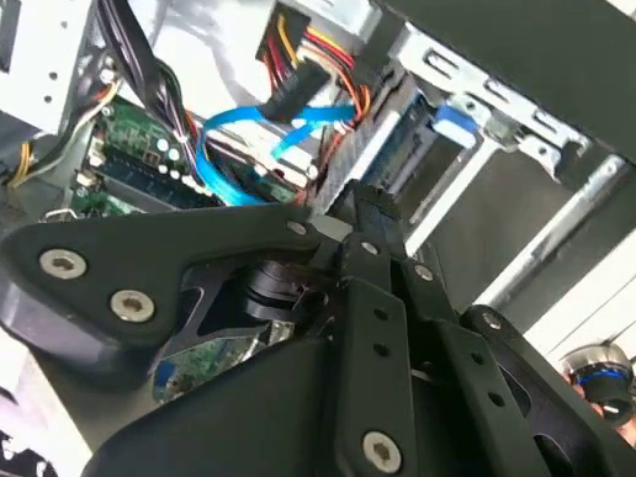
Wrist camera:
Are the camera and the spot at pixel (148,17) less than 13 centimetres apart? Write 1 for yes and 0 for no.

0

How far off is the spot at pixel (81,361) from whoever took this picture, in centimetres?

6.8

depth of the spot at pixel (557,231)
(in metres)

0.198

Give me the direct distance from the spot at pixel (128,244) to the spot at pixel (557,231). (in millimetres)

175

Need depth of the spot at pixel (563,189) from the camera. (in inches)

8.2

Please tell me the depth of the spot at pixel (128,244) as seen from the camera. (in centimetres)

8.3

